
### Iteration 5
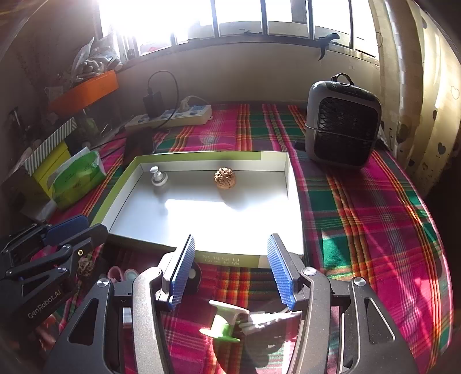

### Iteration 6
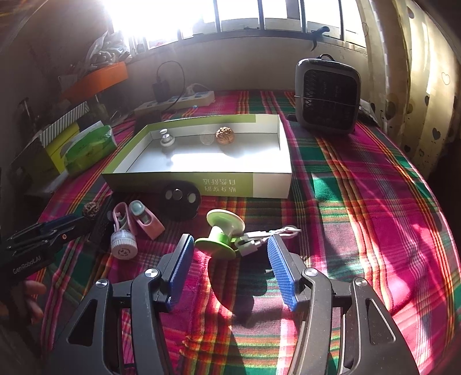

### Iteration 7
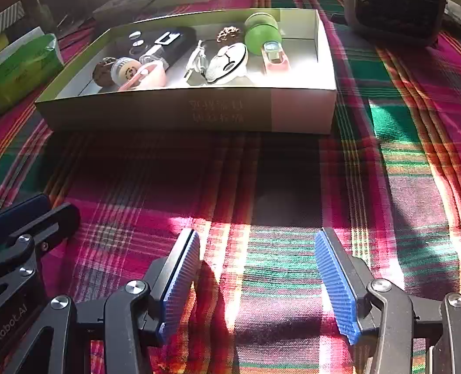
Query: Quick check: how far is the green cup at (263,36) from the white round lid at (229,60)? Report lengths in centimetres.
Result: 4.5 cm
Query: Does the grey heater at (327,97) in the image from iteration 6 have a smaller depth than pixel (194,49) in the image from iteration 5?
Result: Yep
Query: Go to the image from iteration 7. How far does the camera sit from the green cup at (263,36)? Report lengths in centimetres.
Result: 20.5 cm
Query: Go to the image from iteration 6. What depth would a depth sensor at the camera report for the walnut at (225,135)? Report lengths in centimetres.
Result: 24.6 cm
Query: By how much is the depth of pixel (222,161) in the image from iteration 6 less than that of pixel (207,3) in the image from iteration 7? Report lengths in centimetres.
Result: 12.5 cm
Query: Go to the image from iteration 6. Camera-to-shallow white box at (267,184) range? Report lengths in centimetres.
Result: 16.8 cm
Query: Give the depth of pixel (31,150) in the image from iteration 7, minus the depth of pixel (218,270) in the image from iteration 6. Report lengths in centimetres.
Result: 6.4 cm
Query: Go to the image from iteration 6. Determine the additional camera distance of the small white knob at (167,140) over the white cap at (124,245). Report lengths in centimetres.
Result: 14.1 cm
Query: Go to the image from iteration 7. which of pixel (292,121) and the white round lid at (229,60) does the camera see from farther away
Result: The white round lid at (229,60)
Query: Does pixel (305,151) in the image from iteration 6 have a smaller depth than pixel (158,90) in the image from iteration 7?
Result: Nope
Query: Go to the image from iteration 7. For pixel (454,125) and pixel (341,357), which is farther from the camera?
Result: Pixel (454,125)
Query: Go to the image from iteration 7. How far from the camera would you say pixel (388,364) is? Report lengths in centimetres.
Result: 4.4 cm
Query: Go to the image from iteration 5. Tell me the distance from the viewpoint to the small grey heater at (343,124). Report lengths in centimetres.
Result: 19.3 cm
